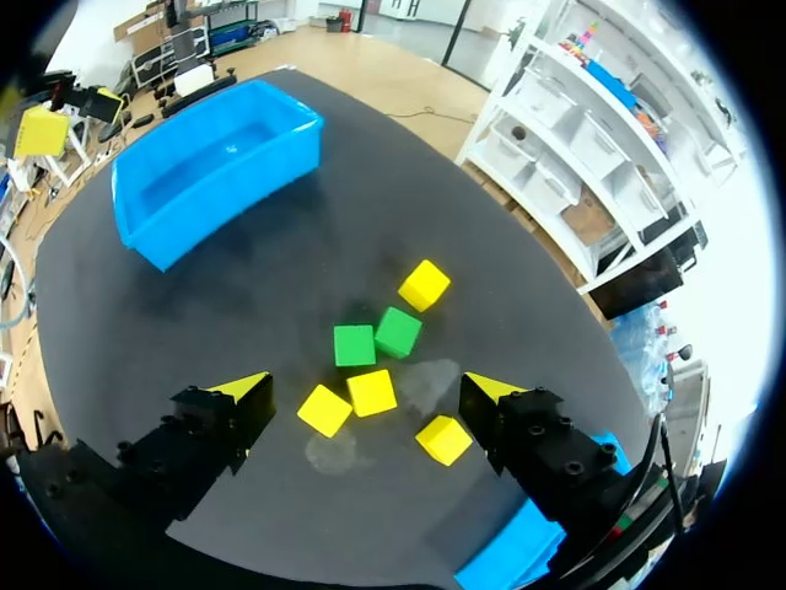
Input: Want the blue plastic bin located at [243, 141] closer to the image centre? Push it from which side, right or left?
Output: left
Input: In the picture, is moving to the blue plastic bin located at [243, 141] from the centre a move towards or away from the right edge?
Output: away from
